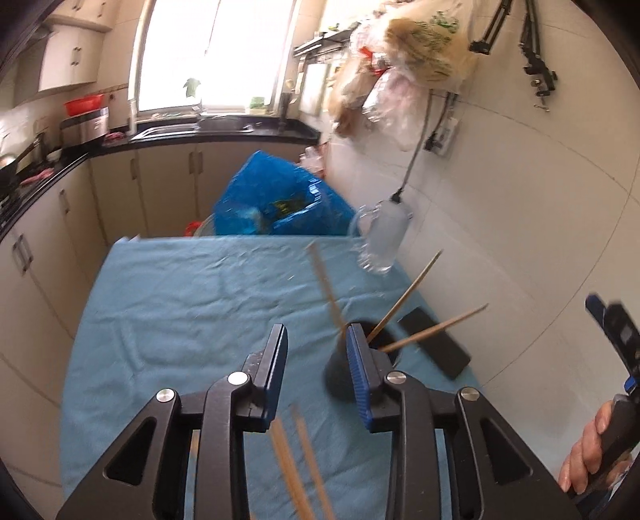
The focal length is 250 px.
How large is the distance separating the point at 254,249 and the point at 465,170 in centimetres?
54.1

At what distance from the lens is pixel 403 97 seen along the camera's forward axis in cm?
55.6

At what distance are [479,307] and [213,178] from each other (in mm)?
1402

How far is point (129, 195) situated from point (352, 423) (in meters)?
1.588

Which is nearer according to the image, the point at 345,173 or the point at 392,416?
the point at 392,416

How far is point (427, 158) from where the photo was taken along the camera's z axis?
602 mm

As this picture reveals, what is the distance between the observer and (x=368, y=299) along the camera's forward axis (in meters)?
0.484

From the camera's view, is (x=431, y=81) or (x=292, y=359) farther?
(x=431, y=81)

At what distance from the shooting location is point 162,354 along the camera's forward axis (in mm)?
295

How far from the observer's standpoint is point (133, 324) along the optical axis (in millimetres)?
314

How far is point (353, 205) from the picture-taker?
40.32 inches

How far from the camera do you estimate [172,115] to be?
4.453 ft

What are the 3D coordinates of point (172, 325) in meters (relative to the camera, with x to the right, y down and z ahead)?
(-0.235, 0.092, 0.339)

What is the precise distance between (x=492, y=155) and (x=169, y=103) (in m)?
2.057

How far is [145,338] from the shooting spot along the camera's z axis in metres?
0.304

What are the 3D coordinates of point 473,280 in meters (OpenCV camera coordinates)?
(0.372, 0.030, 0.505)

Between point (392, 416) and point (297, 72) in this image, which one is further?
point (297, 72)
